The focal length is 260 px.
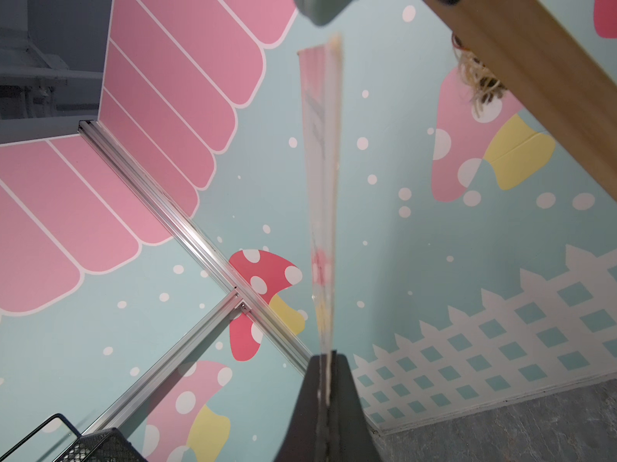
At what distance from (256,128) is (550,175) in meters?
0.43

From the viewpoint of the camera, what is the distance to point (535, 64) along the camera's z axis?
0.11 m

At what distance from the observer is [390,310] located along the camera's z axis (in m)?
0.48

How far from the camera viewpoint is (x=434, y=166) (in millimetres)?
351

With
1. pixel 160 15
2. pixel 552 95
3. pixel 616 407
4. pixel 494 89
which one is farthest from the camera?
pixel 160 15

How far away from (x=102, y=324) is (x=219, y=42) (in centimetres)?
48.6

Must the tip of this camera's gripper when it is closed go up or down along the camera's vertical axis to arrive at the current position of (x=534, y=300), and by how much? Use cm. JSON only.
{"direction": "down", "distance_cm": 4.8}

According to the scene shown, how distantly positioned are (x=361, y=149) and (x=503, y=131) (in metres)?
0.18

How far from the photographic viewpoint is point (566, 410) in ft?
1.08

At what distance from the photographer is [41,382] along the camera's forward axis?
404 millimetres

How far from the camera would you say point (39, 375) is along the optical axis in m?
0.41

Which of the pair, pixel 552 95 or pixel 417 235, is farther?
pixel 417 235

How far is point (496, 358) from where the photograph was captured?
42.4cm

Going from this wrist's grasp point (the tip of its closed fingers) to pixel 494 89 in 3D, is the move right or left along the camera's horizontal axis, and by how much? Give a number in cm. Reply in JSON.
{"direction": "right", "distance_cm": 9.9}

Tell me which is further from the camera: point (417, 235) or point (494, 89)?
point (417, 235)

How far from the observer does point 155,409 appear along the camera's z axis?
453 mm

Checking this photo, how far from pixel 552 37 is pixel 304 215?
396mm

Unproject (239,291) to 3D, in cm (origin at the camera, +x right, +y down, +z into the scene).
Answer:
(-15.7, 12.9, 61.3)

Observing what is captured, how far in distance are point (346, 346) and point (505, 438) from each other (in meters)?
0.29

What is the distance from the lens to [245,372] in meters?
0.56

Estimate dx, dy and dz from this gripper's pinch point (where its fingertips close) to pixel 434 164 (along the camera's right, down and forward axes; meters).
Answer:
(0.171, -0.137, 0.253)

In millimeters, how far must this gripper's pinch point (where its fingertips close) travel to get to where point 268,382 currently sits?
550

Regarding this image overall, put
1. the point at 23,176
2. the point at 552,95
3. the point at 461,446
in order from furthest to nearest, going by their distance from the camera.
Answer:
1. the point at 23,176
2. the point at 461,446
3. the point at 552,95

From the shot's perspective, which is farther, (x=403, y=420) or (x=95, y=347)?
(x=403, y=420)

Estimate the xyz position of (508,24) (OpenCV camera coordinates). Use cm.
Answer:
(8.9, -8.7, 10.7)

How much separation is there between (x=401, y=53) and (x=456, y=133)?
4.70 inches

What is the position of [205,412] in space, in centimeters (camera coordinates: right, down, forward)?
(-18.2, 30.5, 48.6)
